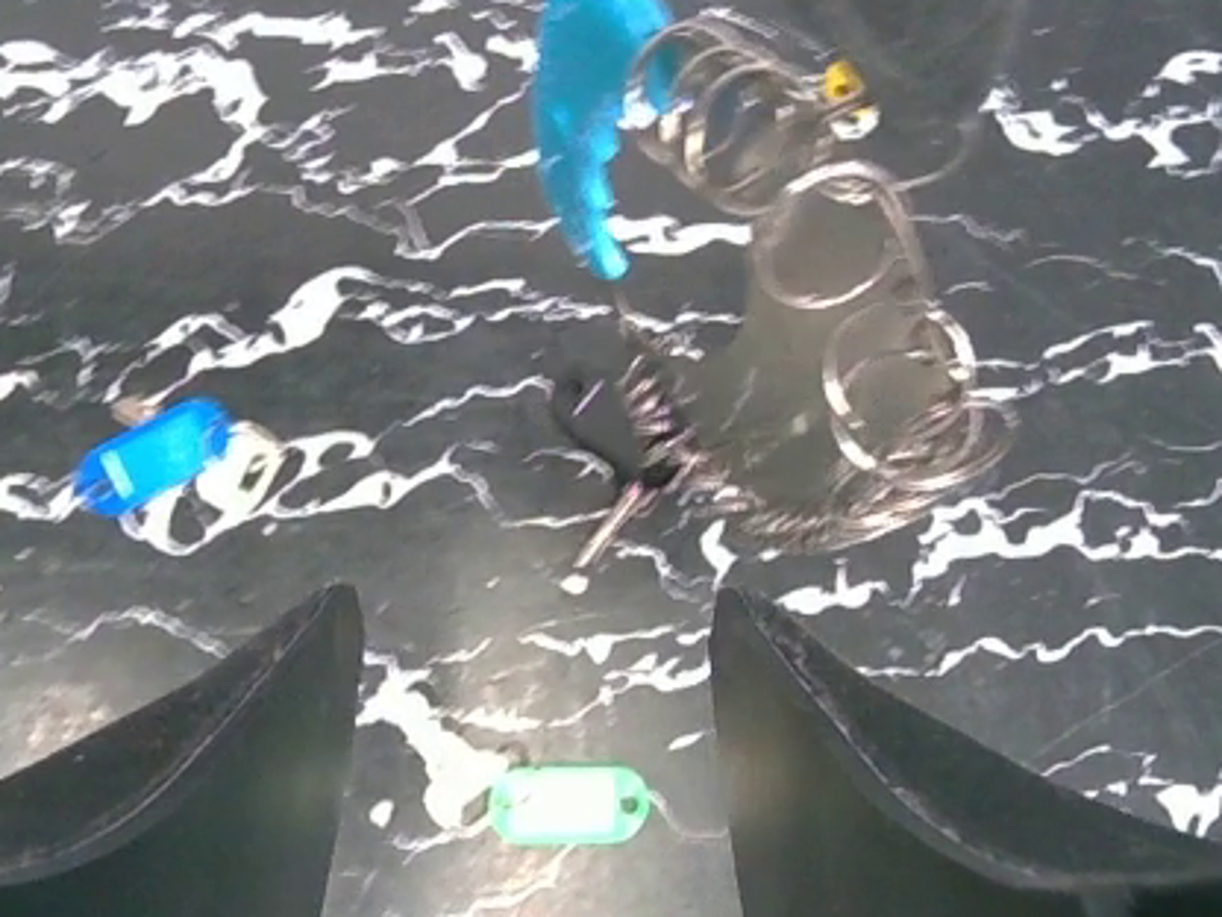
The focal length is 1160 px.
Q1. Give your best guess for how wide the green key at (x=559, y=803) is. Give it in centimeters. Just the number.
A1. 2.3

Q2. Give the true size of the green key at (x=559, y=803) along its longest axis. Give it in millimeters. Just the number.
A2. 50

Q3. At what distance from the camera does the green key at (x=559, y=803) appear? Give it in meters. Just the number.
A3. 0.346

